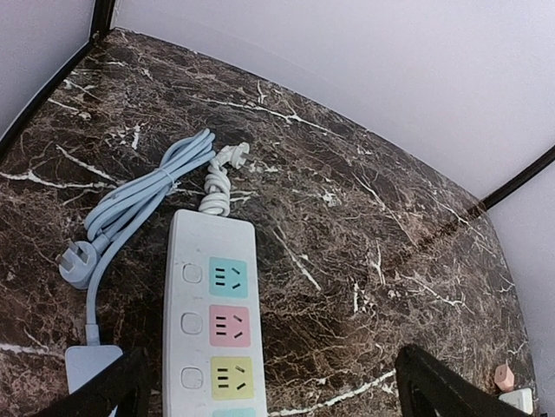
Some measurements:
Prompt: Was the camera aimed too far right to have the blue plug at x=74, y=261 centred?
Response: yes

Prompt: If a divider were set up midway between the blue plug at x=74, y=261 and the white plug at x=232, y=156, which compartment would the white plug at x=232, y=156 end up in, from the camera's view: right or left?
Response: right

Prompt: With focus locked on the blue plug at x=74, y=261, does the white plug at x=232, y=156 sit behind the focus or in front of the focus?
Response: behind the focus

Prompt: Which of the white plug at x=232, y=156 or the blue plug at x=74, y=261 could a straight wire from the camera reach only using the longer length?
Response: the white plug

